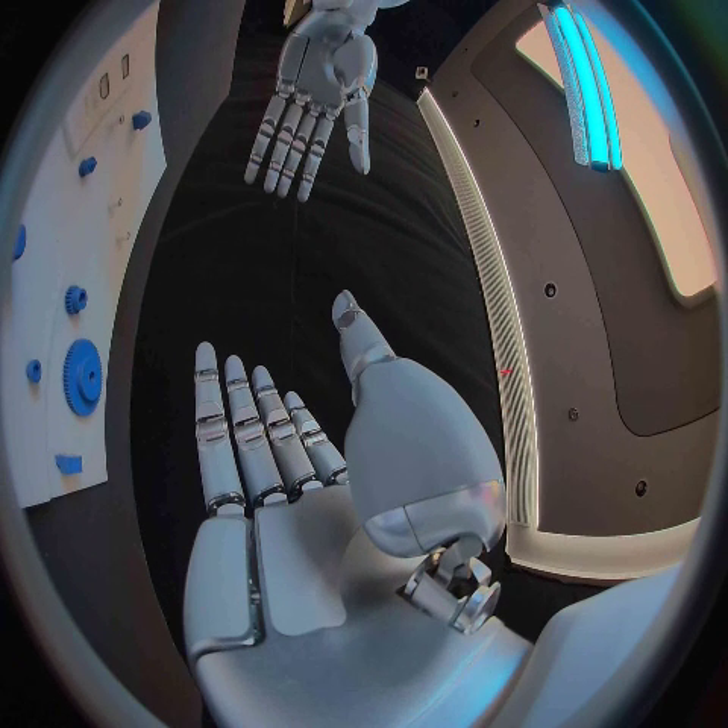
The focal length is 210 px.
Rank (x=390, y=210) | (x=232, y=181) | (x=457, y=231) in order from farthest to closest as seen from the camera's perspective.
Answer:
(x=457, y=231), (x=390, y=210), (x=232, y=181)

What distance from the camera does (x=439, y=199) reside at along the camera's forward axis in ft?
4.008

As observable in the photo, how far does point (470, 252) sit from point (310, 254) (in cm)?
115.5

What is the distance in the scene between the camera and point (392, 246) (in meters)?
0.880

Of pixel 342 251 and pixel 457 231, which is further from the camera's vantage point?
pixel 457 231

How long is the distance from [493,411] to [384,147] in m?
1.527

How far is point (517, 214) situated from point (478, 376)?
0.981m

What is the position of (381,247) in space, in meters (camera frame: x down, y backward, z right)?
(-0.415, -0.849, 0.100)

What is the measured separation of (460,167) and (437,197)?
21.64 inches

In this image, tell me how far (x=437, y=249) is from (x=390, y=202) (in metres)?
0.337

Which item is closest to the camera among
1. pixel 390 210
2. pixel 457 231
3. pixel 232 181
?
pixel 232 181

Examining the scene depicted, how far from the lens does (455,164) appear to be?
4.516ft

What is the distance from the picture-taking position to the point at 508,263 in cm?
106.3

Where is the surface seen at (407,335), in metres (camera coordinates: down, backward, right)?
(-0.090, -0.796, 0.192)

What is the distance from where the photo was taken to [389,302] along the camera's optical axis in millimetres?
797

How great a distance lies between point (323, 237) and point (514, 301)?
3.763 feet

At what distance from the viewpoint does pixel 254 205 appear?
63.5cm

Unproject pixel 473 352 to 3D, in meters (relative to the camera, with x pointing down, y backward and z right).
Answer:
(-0.049, -0.985, 0.613)

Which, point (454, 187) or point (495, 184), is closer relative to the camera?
point (495, 184)

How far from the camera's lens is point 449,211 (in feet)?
4.090

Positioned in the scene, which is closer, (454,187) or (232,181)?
(232,181)

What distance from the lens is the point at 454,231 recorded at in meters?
1.199

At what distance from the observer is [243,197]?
618 millimetres
